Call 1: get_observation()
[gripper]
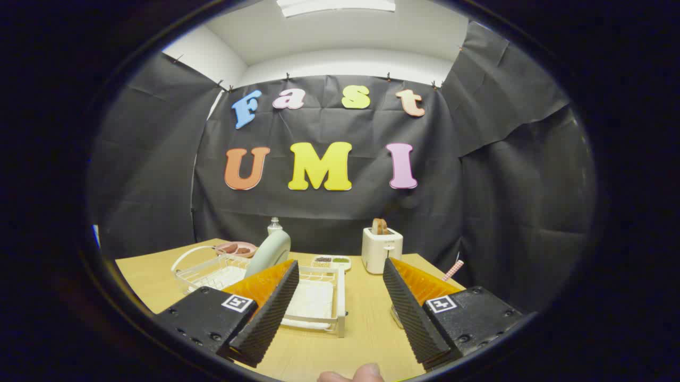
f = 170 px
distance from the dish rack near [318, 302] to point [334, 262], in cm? approximately 33.2 cm
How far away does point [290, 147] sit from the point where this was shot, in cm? approximately 90.2 cm
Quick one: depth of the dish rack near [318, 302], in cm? approximately 34.6 cm
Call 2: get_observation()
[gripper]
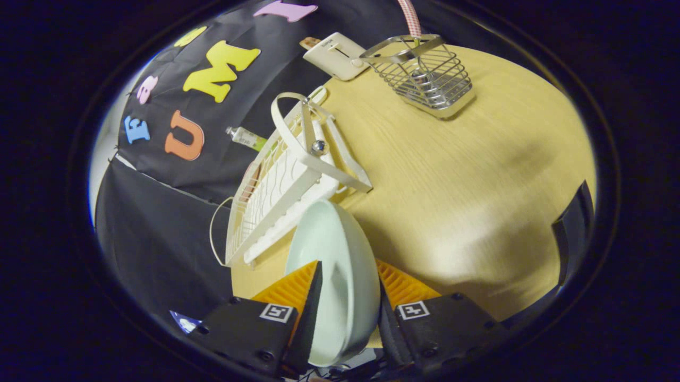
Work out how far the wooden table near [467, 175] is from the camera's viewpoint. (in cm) approximately 11.8 cm
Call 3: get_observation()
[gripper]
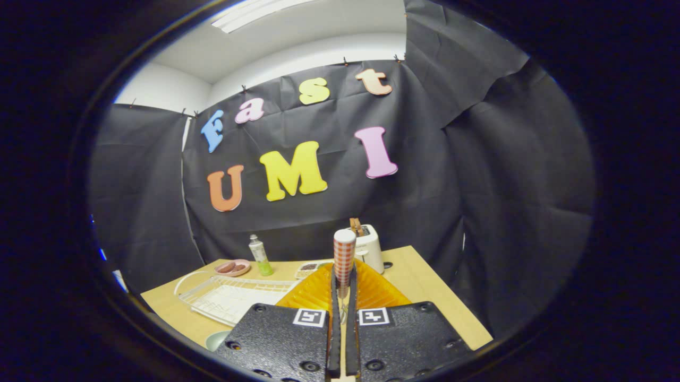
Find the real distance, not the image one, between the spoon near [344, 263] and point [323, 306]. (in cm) approximately 3.8 cm
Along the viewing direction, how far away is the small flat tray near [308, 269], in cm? approximately 63.4 cm
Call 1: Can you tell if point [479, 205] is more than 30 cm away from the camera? yep
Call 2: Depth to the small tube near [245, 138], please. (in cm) approximately 48.0 cm
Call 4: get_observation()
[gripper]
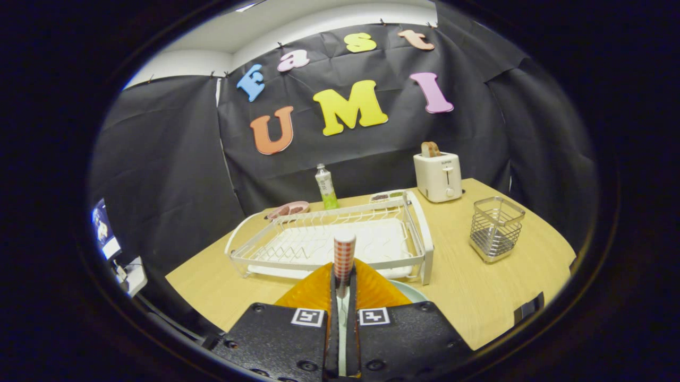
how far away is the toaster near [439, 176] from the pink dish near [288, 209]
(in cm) approximately 65.9 cm
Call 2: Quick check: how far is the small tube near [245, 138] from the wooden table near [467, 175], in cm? approximately 60.7 cm
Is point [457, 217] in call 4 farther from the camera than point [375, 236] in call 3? nope
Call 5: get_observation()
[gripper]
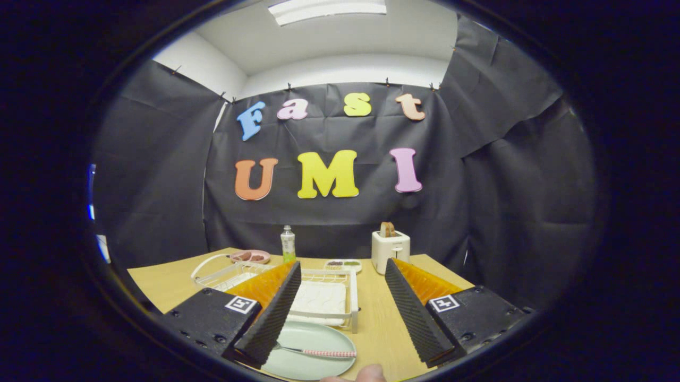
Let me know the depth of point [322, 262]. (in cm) approximately 74.7 cm
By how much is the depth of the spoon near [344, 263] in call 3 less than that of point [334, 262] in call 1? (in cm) 57.4 cm
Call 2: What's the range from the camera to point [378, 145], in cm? approximately 21.5 cm
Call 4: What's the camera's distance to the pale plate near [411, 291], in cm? approximately 18.6 cm
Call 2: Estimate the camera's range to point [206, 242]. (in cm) approximately 72.7 cm
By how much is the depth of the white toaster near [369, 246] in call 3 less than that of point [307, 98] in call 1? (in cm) 43.2 cm
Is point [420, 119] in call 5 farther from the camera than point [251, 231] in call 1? yep
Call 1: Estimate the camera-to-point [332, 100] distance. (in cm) approximately 93.7 cm
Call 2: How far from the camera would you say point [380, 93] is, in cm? approximately 27.1 cm
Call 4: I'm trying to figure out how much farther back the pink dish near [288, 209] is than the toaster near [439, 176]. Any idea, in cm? approximately 29.7 cm
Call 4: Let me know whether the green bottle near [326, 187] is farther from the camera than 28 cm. yep
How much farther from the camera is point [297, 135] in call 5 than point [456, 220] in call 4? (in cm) 58.6 cm
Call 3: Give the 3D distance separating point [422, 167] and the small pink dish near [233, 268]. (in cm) approximately 113.2 cm
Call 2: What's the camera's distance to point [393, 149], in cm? approximately 19.4 cm
